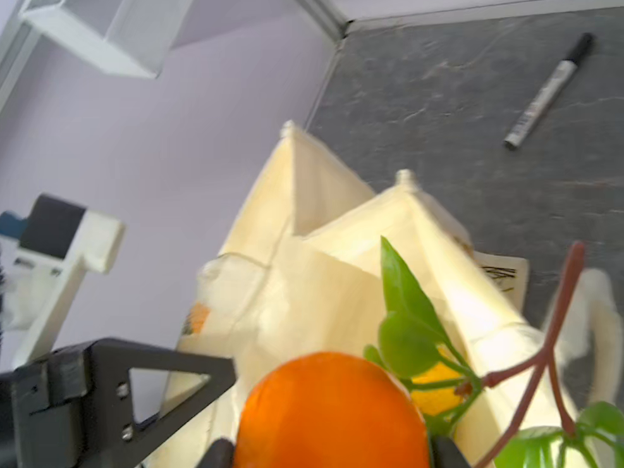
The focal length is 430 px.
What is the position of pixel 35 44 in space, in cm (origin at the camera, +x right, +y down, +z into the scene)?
(-31.6, -20.4, 49.4)

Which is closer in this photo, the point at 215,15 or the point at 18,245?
the point at 18,245

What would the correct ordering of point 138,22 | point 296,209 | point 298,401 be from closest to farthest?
point 298,401 < point 296,209 < point 138,22

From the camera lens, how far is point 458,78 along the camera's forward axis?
1.771 feet

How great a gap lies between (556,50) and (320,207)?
0.382 metres

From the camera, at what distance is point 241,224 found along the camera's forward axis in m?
0.267

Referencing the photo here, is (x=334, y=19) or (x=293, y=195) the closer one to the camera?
(x=293, y=195)

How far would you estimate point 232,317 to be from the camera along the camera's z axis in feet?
0.907

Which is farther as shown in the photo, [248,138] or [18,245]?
[248,138]

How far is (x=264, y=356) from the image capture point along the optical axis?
0.928ft

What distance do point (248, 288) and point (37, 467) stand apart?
130mm

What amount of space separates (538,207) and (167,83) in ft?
1.672

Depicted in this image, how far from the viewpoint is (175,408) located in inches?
10.02

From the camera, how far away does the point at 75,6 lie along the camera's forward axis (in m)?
0.392

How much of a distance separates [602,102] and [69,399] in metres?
0.498

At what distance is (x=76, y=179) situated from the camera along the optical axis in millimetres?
568

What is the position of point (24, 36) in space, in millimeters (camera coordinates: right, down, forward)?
(-322, -207, 484)

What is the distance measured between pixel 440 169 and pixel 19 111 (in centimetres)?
50.8

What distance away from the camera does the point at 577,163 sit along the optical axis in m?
0.412

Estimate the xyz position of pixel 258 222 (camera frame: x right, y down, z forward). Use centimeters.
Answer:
(-3.3, -0.7, 26.6)

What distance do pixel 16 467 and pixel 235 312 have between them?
127 millimetres

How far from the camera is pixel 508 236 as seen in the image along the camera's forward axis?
435mm

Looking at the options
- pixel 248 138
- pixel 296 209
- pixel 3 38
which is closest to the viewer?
pixel 296 209
